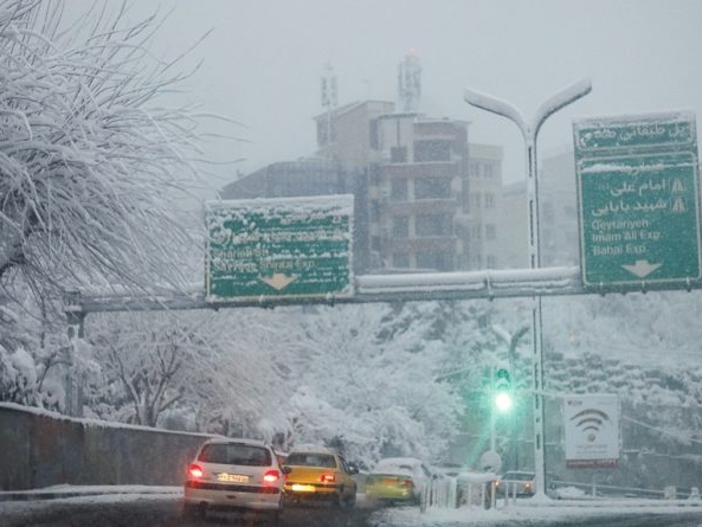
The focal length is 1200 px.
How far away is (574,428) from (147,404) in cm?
1837

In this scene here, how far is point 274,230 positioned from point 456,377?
140 ft

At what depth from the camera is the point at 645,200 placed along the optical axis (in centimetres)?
2731

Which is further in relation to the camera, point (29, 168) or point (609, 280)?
point (609, 280)

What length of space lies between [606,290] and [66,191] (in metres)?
12.7

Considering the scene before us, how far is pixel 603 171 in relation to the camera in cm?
2753

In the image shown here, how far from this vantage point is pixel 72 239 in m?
21.0

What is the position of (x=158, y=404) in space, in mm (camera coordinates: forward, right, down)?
(47304, -7505, 5488)

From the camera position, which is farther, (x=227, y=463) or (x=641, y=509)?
(x=641, y=509)

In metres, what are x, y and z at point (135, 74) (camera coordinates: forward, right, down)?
(22.11, -3.91, -3.45)

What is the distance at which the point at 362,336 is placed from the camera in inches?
2472

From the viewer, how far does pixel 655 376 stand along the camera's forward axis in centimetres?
7099

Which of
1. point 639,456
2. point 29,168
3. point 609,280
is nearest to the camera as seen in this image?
point 29,168

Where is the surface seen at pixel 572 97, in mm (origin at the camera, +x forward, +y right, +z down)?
(29126, 5391, -4038)

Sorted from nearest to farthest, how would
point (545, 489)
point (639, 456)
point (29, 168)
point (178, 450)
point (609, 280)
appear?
point (29, 168) → point (609, 280) → point (545, 489) → point (178, 450) → point (639, 456)

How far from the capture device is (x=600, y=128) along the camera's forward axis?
27730 mm

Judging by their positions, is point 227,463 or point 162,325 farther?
point 162,325

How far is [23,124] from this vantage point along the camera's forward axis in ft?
64.9

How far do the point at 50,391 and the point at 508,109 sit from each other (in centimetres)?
1452

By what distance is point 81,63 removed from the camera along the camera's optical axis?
2103 cm

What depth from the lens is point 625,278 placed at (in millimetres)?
27286

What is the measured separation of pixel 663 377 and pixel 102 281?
5068 cm

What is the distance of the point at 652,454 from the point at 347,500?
38.2 m
